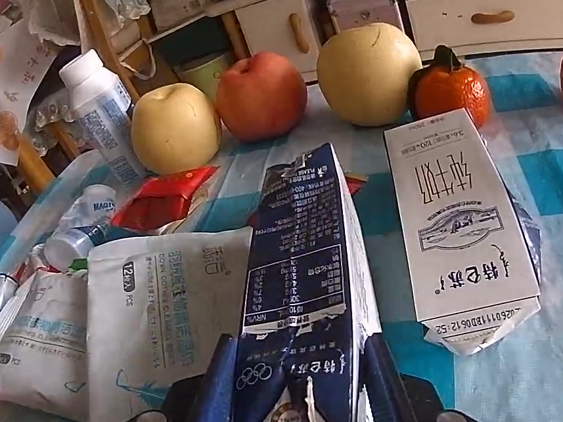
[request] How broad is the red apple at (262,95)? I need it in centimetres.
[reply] 7.4 centimetres
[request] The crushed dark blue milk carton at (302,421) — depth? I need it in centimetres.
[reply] 9.6 centimetres
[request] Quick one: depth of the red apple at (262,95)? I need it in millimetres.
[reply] 301 millimetres
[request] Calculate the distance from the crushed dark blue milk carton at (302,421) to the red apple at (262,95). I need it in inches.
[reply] 10.4 inches
